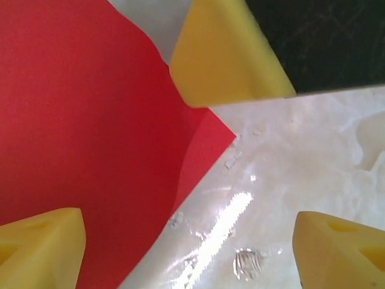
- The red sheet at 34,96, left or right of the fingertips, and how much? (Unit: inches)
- Best guess: 2.5 inches to the left.
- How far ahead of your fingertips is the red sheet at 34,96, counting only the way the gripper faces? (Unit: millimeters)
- Roughly 50 millimeters.
